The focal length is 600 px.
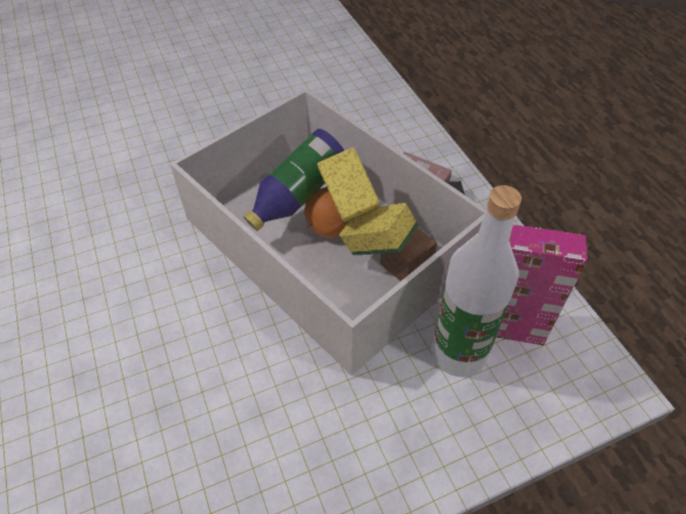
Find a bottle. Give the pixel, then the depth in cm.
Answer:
[293,180], 84.3 cm

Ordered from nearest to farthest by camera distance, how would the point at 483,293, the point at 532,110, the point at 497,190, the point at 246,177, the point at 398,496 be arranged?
the point at 497,190 < the point at 483,293 < the point at 398,496 < the point at 246,177 < the point at 532,110

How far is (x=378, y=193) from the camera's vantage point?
3.187 feet

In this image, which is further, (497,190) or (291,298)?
(291,298)

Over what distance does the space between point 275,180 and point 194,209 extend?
14.3 cm

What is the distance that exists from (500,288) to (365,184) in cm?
25.6

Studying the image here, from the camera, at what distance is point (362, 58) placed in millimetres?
1232

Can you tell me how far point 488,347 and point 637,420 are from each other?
211mm

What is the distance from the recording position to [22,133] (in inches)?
42.80

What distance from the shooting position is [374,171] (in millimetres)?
947

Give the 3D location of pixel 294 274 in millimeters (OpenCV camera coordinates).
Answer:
(-60, 21, 739)

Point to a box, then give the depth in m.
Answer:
[540, 281], 0.706 m

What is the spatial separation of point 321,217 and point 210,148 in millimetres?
197

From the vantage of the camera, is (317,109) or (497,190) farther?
(317,109)

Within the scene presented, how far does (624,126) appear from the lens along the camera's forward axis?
2.200 metres

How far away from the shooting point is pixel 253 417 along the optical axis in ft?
2.465

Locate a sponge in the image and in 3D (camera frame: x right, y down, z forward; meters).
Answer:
[348,184], at (0.007, -0.098, 0.807)

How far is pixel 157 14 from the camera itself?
1337mm

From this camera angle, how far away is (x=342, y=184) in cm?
80.7

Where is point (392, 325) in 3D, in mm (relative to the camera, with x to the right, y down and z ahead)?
(65, 90, 785)
